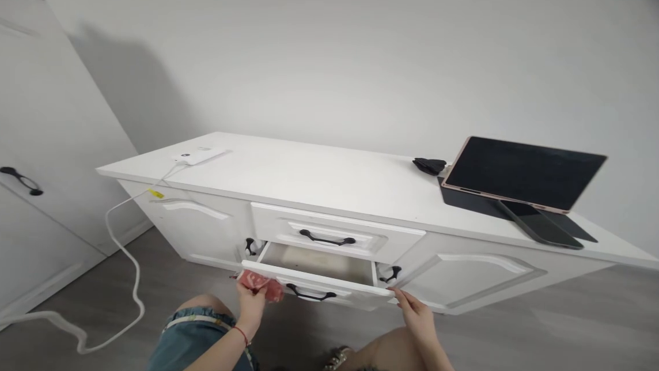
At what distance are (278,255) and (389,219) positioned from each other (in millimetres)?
454

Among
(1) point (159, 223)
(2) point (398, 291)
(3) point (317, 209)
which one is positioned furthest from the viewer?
(1) point (159, 223)

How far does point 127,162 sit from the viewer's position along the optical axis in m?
0.41

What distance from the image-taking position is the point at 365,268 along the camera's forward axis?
0.67 metres

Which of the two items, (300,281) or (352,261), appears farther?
(352,261)

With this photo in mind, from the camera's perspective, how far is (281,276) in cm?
48.4

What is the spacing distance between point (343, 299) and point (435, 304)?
43.7 cm

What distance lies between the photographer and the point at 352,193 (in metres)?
0.45

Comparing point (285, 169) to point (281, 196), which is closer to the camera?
point (281, 196)

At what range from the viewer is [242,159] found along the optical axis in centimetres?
54.8

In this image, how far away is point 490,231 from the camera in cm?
40.9

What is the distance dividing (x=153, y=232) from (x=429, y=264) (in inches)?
56.05

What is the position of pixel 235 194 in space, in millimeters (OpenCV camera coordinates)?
(-215, 27, 387)

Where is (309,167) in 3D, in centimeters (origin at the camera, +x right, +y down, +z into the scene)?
(-6.5, -7.4, 56.0)

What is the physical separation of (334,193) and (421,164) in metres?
0.39

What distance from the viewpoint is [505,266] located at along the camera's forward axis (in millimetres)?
502

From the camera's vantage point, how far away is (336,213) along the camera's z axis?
391 millimetres

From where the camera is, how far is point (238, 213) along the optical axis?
1.516 ft

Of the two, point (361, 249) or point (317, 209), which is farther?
point (361, 249)

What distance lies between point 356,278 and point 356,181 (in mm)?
454

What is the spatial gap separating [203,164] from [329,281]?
1.752ft

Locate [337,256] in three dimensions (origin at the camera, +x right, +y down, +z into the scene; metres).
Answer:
(0.026, 0.346, 0.679)

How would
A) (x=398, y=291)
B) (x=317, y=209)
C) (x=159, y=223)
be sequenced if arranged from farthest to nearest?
(x=159, y=223), (x=398, y=291), (x=317, y=209)
